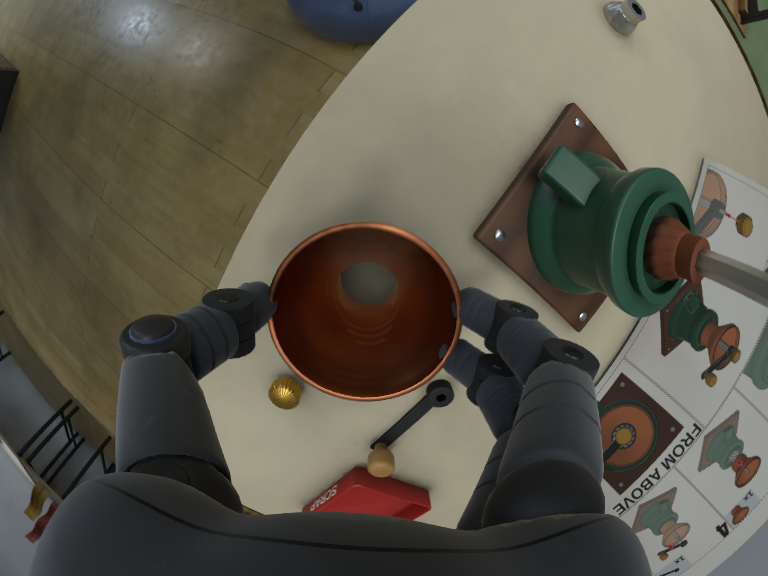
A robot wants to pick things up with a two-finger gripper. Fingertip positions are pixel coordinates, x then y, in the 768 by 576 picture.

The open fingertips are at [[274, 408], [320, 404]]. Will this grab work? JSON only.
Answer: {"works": false, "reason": "slips"}

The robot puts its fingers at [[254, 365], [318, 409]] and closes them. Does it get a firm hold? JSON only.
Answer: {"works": true}

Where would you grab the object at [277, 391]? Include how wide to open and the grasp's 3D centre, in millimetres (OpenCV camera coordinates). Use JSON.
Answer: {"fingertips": [[262, 376], [313, 399]], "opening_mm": 50, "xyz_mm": [-86, 89, 244]}

